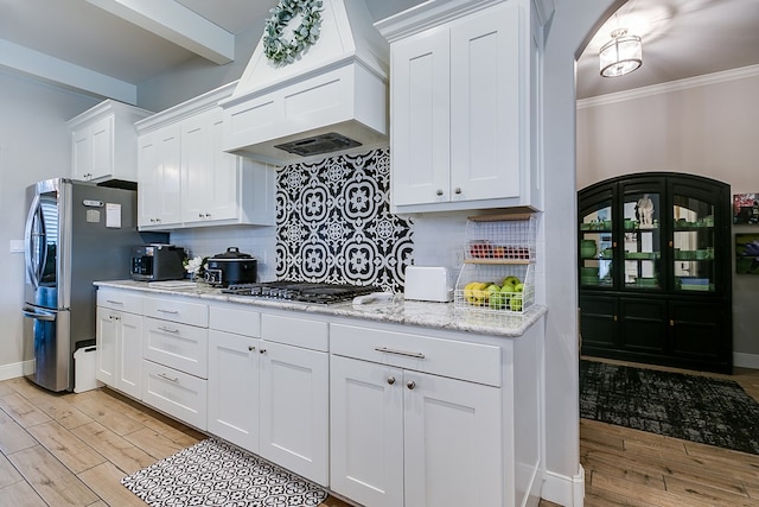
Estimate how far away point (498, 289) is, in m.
1.774
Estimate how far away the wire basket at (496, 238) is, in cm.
193.9
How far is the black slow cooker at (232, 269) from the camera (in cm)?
272.3
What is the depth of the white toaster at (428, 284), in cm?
199.6
